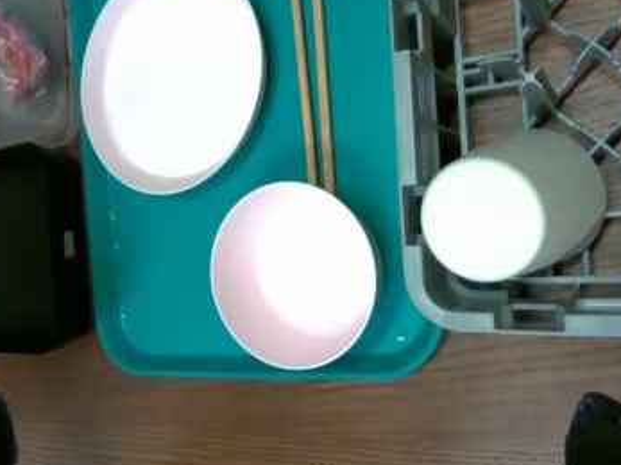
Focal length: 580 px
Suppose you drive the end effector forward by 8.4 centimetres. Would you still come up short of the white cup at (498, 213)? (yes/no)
Yes.
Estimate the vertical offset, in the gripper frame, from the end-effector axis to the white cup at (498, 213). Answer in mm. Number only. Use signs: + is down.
34
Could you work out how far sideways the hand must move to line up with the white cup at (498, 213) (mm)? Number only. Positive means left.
-90
